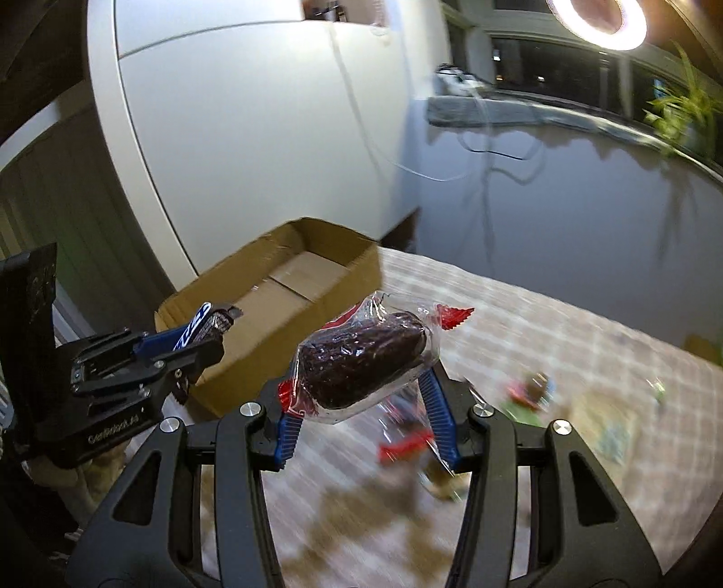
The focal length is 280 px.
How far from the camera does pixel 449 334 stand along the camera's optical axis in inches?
10.84

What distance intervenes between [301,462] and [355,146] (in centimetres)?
54.2

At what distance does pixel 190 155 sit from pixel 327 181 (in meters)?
0.269

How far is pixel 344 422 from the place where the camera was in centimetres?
21.9

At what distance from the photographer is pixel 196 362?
14.3 centimetres

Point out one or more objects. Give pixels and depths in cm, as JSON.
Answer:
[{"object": "cake", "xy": [362, 358], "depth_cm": 8.5}]

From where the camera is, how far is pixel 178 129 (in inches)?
10.02

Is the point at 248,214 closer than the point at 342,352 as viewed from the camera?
No

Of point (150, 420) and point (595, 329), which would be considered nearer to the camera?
point (150, 420)

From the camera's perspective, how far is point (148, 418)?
0.092 meters

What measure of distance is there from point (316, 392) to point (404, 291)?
0.862 feet

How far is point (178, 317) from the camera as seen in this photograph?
1.011ft

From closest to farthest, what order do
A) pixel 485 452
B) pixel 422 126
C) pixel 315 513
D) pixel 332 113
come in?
pixel 485 452, pixel 315 513, pixel 332 113, pixel 422 126

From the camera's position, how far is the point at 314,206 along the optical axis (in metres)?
0.495

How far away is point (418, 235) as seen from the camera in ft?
2.889

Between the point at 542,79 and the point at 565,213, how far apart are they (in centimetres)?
92.4

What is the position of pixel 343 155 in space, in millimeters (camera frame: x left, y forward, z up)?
(39, 503, 255)

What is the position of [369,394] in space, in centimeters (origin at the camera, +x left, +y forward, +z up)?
(-0.2, 8.8, -3.6)
